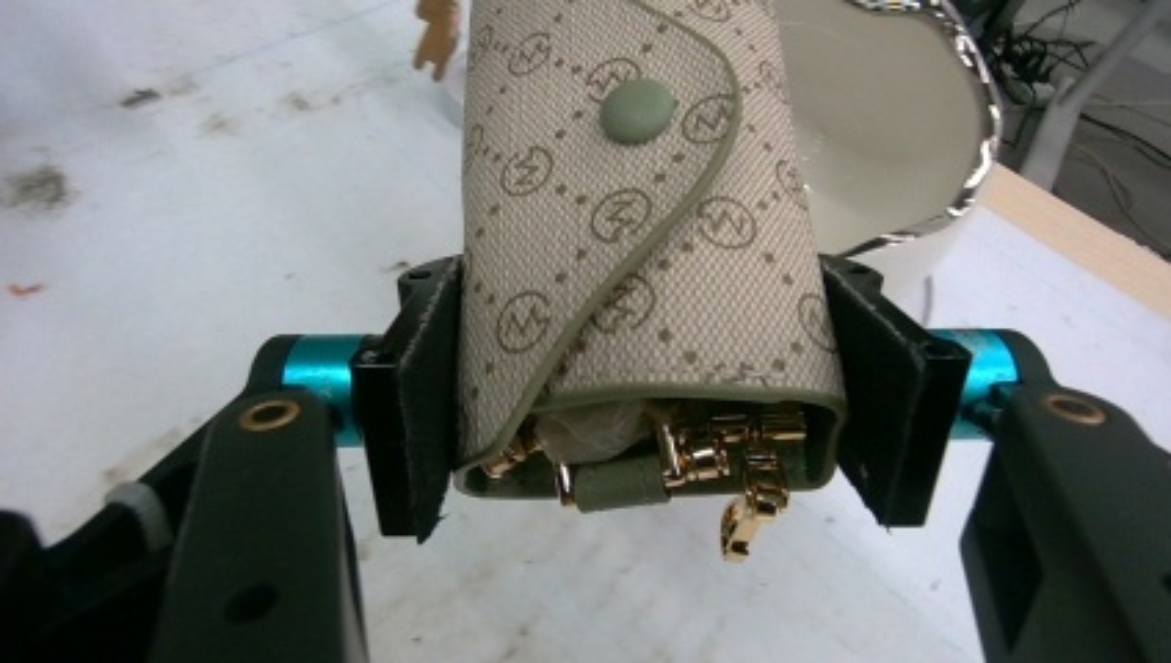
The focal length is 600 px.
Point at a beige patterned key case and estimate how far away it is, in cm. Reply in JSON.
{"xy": [644, 299], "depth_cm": 8.5}
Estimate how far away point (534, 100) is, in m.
0.100
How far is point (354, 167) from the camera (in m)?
0.273
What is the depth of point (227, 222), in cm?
24.9
